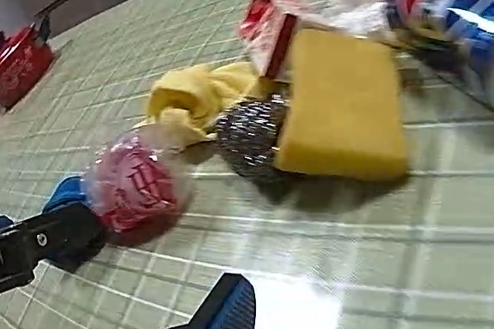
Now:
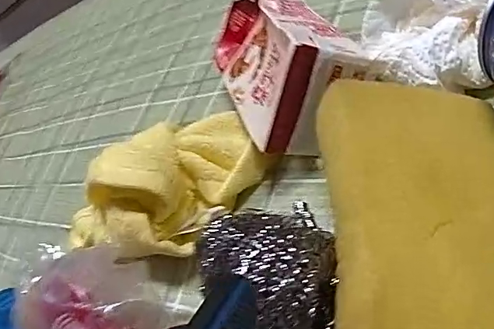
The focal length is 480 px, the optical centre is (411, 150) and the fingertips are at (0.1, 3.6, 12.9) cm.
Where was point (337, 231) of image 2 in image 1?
[288, 96]
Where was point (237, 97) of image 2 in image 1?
[252, 52]
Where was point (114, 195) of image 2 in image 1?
[169, 97]
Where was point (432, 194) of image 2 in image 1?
[342, 84]
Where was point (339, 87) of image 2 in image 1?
[303, 33]
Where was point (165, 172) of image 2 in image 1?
[202, 87]
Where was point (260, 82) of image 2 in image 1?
[265, 40]
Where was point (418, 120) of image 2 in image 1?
[344, 50]
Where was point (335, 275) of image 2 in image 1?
[285, 122]
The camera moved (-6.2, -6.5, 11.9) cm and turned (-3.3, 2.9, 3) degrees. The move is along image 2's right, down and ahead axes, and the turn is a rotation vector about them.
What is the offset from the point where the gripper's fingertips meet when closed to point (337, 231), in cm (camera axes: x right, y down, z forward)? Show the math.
Same point in image 1: (288, 96)
Lens distortion: small
Corrected for the turn = (288, 96) rotated by (3.3, -2.9, -3) degrees = (257, 74)
Shift in y = 74 - 231 = -157 px
Pixels from centre = 74 - 150 = -76 px
Depth = (focal length * move down - pixels from centre * move ahead) / shift = (480 * (-6.5) - (-76) * 11.9) / (-157) = (-3120 - (-904.4)) / (-157) = -2215.6 / (-157) = 14.1 cm
Right of the camera = (x - centre x) * depth / focal length = (337 - 411) * 14.1 / 480 = -2.2 cm
Down from the camera = (y - centre y) * depth / focal length = (231 - 150) * 14.1 / 480 = 2.4 cm
Offset = (right, down, depth) - fingertips = (-2.2, 2.4, 14.1) - (0.1, 3.6, 12.9) = (-2.3, -1.2, 1.2) cm
Between the fingers? maybe
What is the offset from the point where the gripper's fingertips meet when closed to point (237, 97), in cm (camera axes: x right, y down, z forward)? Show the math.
Same point in image 1: (252, 52)
Lens distortion: too large to triangulate
Depth ≈ 22.8 cm
Right of the camera ≈ -8.7 cm
Down from the camera ≈ -2.7 cm
Offset = (right, down, depth) - fingertips = (-8.7, -2.7, 22.8) - (0.1, 3.6, 12.9) = (-8.8, -6.3, 9.9) cm
Between the fingers? no
